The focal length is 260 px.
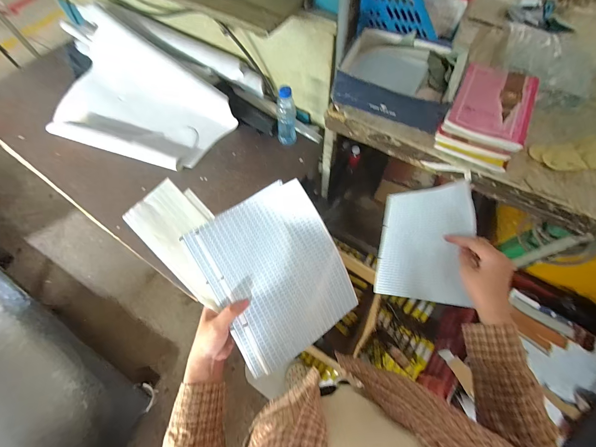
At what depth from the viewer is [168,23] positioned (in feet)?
3.407

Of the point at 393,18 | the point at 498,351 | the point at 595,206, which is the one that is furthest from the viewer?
the point at 393,18

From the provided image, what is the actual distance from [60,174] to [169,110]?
0.458 meters

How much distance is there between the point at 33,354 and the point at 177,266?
1358 mm

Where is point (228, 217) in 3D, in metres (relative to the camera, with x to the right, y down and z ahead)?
(-0.094, -0.008, 0.357)

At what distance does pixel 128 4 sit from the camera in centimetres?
108.8

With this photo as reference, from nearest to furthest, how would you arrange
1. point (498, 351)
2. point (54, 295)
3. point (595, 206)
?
1. point (498, 351)
2. point (595, 206)
3. point (54, 295)

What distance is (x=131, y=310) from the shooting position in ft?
4.464

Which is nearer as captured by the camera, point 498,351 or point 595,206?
point 498,351

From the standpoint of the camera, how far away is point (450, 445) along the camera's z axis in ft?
0.676

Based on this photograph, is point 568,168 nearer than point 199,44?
Yes

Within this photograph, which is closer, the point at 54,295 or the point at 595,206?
the point at 595,206

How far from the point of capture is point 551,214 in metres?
0.639

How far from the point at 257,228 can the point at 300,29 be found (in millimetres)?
718

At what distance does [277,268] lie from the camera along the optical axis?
35.4cm

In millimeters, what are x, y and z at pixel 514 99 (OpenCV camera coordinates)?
(538, -308, 658)

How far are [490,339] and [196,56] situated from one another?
125.0 cm

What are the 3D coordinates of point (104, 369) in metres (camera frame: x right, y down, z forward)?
(-0.818, 0.617, 1.120)

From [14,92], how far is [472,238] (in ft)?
5.884

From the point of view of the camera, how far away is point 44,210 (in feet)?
5.529

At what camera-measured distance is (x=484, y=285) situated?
35.6 cm

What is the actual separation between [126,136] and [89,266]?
916 mm

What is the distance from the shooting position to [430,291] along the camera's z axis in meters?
0.437
